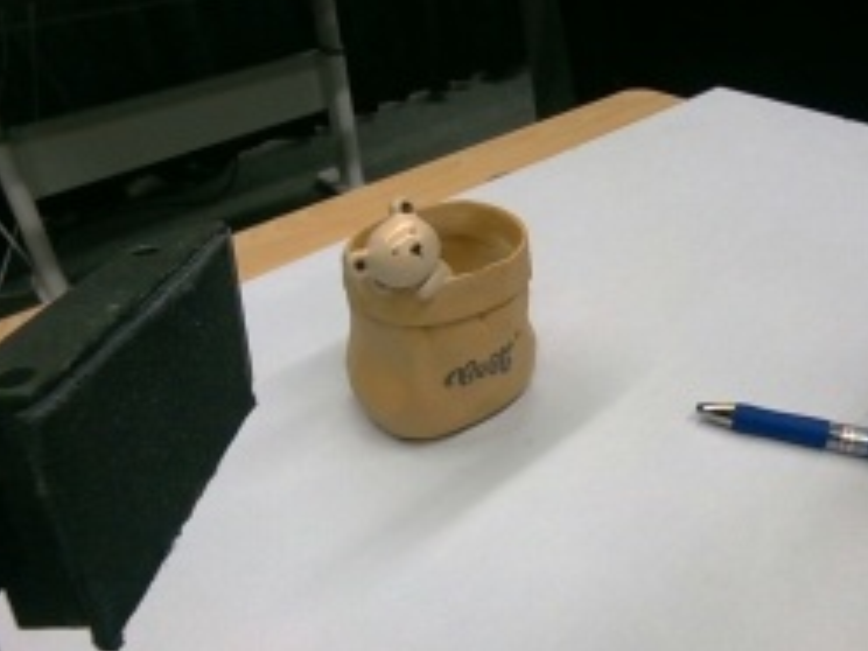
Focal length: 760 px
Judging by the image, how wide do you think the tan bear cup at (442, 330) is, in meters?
Approx. 0.075m.

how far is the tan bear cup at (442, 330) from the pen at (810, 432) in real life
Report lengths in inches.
Approx. 6.2in.

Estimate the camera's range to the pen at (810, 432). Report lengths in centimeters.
Approx. 31.4cm.

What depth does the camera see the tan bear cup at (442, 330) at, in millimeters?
Approx. 300mm.

